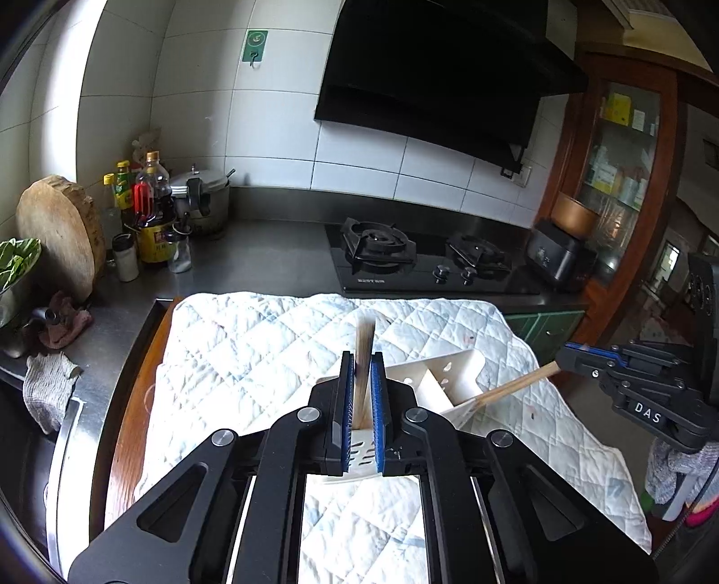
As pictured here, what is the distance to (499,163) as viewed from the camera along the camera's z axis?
0.990m

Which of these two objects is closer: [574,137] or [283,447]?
[283,447]

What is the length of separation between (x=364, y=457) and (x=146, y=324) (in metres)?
0.481

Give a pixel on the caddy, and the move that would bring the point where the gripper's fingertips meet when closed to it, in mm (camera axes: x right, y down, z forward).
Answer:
(449, 382), offset (107, 79, 187)

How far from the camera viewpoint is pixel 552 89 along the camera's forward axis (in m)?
0.695

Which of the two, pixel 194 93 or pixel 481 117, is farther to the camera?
pixel 481 117

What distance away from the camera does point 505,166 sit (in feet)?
3.292

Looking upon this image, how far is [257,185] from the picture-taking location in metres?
0.907

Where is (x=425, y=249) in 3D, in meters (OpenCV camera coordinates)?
(0.231, -0.151, 0.998)

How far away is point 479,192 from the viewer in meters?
1.125

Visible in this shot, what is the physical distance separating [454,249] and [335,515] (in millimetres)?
990

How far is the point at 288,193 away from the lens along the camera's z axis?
932mm

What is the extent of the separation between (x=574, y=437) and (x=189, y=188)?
104.0 centimetres

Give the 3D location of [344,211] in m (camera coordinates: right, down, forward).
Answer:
(-0.067, -0.299, 1.023)

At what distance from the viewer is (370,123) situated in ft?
2.678

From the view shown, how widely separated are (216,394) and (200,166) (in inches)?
33.34

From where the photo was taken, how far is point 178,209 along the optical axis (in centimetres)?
64.2

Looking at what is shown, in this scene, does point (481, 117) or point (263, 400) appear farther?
point (481, 117)
